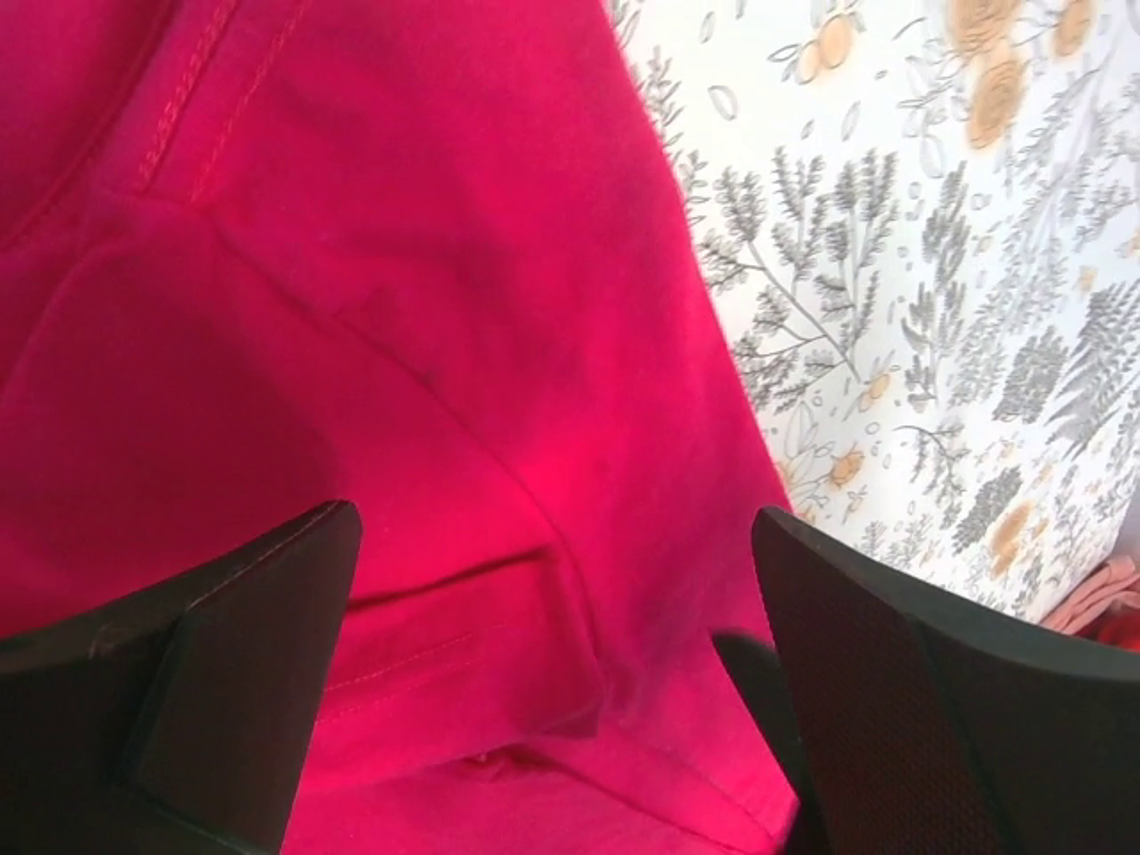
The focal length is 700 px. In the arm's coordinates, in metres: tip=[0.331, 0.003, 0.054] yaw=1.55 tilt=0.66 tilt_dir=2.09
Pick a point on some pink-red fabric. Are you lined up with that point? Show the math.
Pink-red fabric: pixel (353, 250)
Going straight down, the gripper lands at: (480, 450)
Offset right in the image ≈ -0.025 m
Offset up in the image ≈ 0.055 m
Image right, in the arm's axes = (cos(yaw), sin(yaw)) = (cos(1.55), sin(1.55)) = (0.021, 1.000)
Image up, in the arm's axes = (-sin(yaw), cos(yaw)) = (-1.000, 0.021)
Move = offset right × image right + offset up × image up = -0.025 × (0.021, 1.000) + 0.055 × (-1.000, 0.021) = (-0.056, -0.024) m
Target = tip + move = (0.331, 0.003) + (-0.056, -0.024) = (0.275, -0.021) m
Length of the move = √((-0.056)² + (-0.024)²) = 0.061 m
Lined up (within 0.02 m)? 0.061 ≥ 0.02, so no
